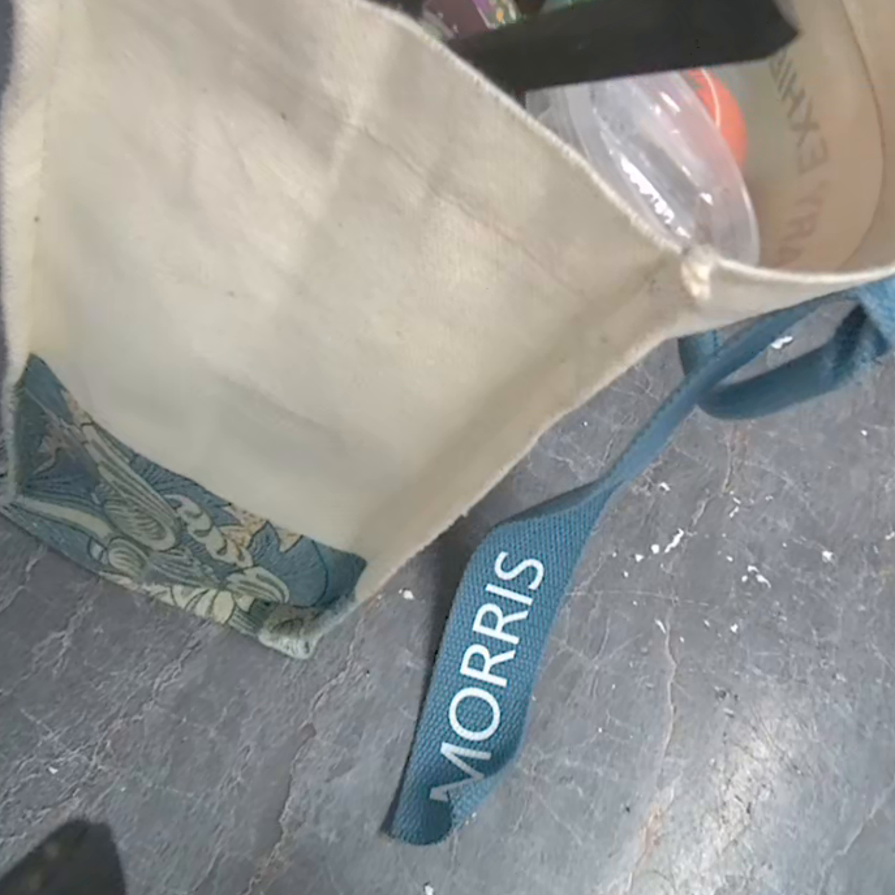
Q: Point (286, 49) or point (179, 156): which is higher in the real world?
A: point (286, 49)
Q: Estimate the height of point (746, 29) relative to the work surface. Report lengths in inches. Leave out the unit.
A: 9.6
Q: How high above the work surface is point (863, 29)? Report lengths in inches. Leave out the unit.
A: 7.0
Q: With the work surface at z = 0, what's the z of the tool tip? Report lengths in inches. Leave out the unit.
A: 8.9
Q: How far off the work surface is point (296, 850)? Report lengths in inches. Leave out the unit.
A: 0.0
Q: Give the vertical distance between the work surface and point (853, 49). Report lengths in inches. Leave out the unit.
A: 6.8
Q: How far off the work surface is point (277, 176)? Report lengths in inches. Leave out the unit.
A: 7.8
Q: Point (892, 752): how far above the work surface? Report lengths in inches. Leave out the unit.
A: 0.0
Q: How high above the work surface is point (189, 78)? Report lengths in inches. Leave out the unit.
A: 8.2
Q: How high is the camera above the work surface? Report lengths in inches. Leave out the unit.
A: 12.9
